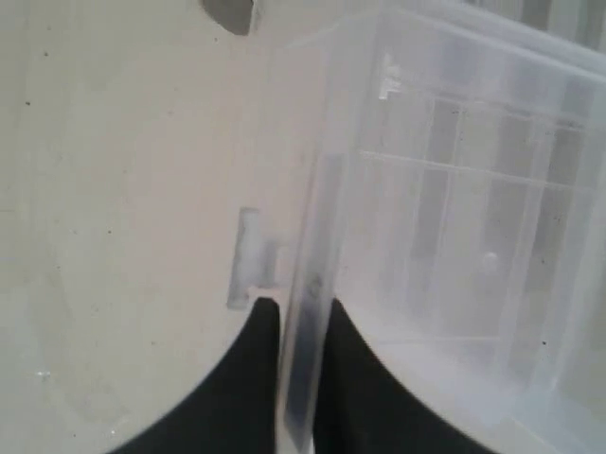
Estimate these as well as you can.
[INFO] viewer distance to the spot at <40, 378>: 25.7 cm.
[INFO] depth to the spot at <155, 200>: 26.8 cm.
[INFO] camera-to-spot at <40, 433> distance: 26.2 cm.
[INFO] the spot at <155, 50>–the spot at <104, 286> distance: 13.3 cm.
[INFO] range the spot at <40, 378> to the spot at <240, 380>: 23.1 cm.
[INFO] camera proximity the spot at <155, 50> vs the spot at <240, 380>: The spot at <240, 380>.
